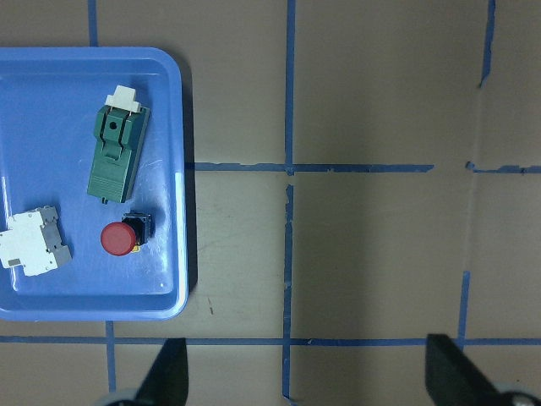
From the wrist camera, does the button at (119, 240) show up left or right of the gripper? Left.
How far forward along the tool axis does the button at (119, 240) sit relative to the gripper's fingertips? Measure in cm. 27.0 cm.
